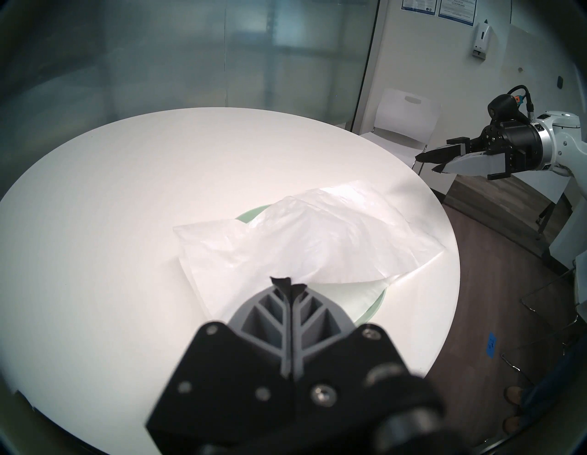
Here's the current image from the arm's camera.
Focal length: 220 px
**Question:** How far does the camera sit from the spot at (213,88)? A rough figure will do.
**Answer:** It's 87 centimeters away.

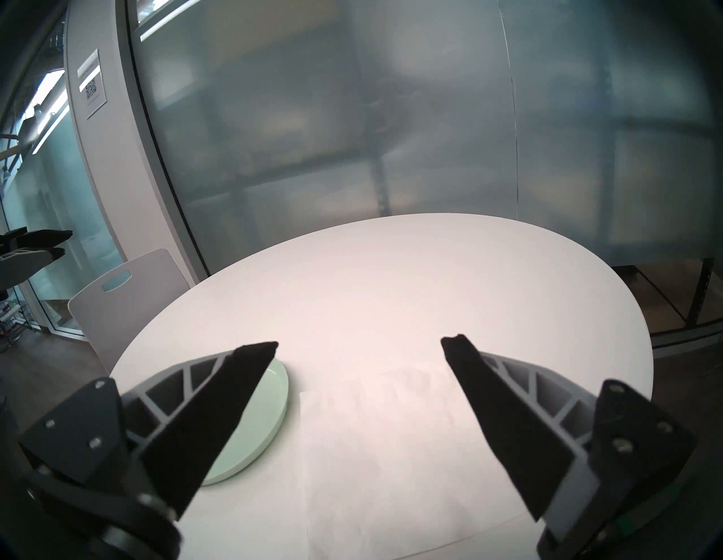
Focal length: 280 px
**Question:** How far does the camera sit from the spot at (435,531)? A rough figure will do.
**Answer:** It's 17 centimeters away.

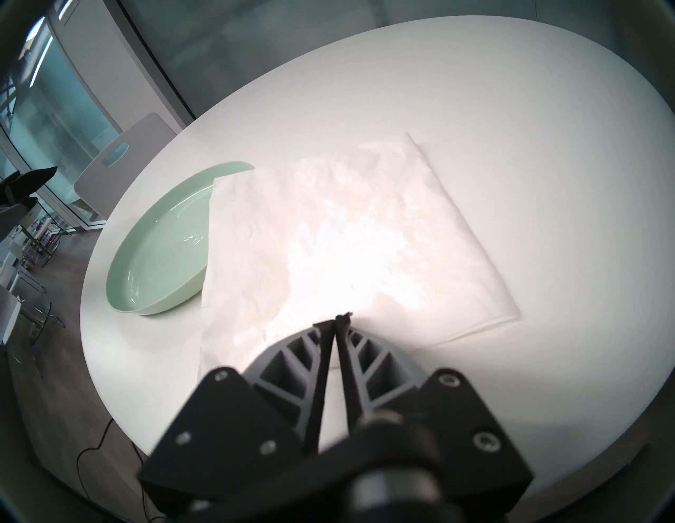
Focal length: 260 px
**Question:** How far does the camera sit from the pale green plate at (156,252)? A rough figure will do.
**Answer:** It's 26 centimeters away.

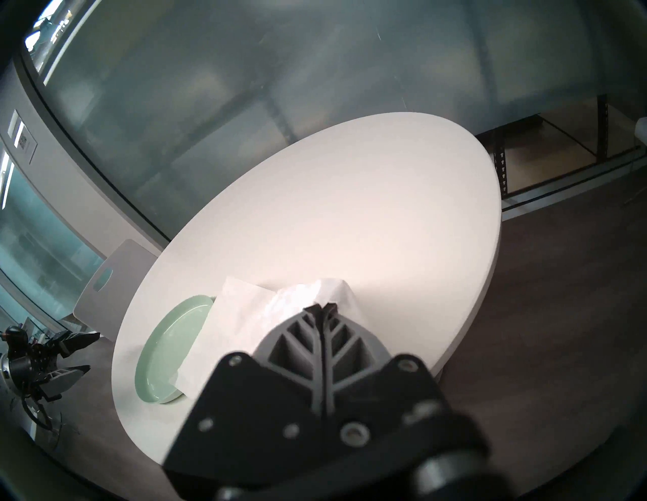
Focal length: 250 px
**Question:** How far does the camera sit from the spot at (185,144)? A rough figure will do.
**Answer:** It's 101 centimeters away.

